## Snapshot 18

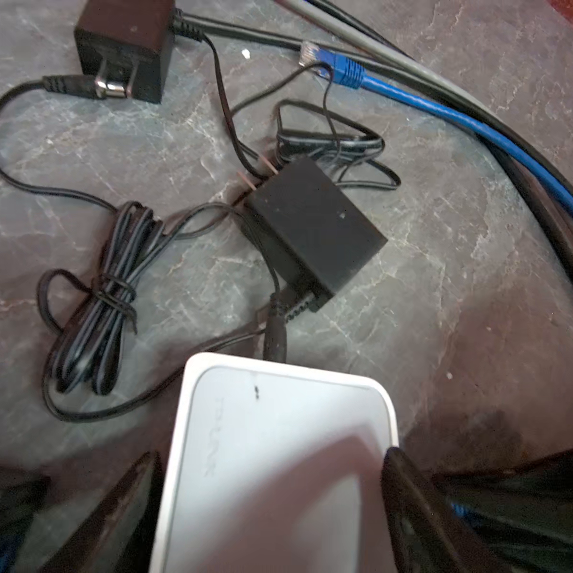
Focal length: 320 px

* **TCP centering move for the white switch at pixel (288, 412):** Right by 6 millimeters, up by 13 millimeters.
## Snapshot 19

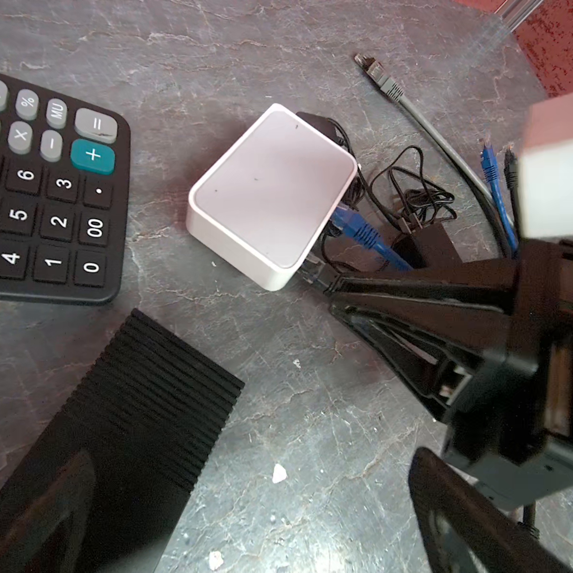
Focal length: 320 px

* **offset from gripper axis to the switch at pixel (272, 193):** Right by 15 millimeters, up by 48 millimeters.
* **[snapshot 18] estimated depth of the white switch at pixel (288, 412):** 96 millimeters.
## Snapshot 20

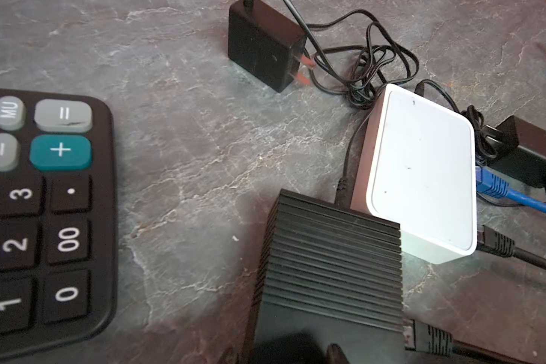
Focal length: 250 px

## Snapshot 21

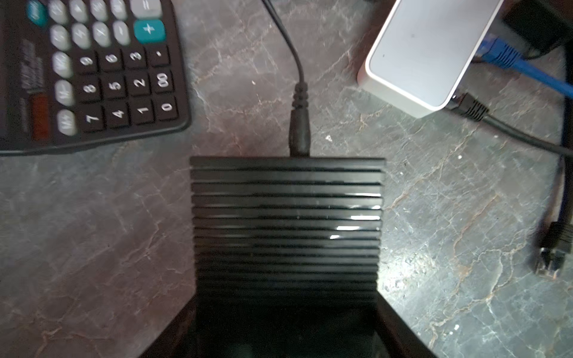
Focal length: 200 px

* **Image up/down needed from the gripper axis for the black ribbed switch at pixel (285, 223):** Up.
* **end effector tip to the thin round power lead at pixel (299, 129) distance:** 70 millimeters.
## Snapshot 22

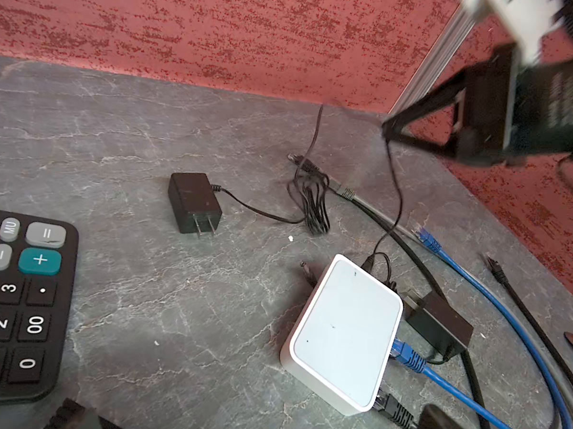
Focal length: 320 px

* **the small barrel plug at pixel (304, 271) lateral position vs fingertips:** Right by 49 millimeters.
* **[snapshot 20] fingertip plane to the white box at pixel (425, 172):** 89 millimeters.
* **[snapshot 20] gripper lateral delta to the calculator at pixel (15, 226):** Left by 107 millimeters.
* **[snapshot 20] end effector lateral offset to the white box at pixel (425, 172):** Right by 90 millimeters.
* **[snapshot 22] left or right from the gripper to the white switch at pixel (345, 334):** Right.
